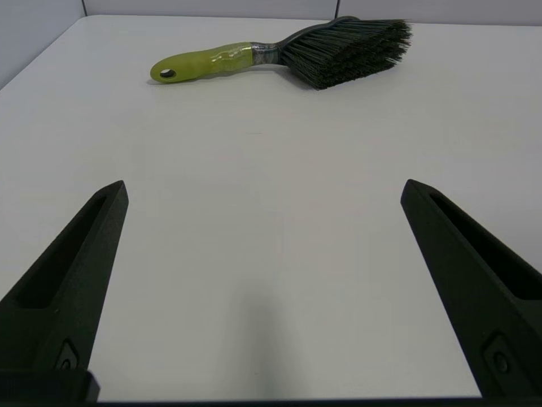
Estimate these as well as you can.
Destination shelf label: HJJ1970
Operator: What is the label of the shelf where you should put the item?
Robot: The shelf label is HJJ1970.
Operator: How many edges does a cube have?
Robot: Twelve edges
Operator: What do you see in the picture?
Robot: A hand brush with a green handle and dark bristles lies on a pale surface, with dark gripper fingers at the left and right edges.
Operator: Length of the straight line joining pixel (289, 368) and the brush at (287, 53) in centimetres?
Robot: approximately 34.9 cm
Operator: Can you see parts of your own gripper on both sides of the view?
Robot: Yes, on both sides.
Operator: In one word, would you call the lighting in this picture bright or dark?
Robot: Bright
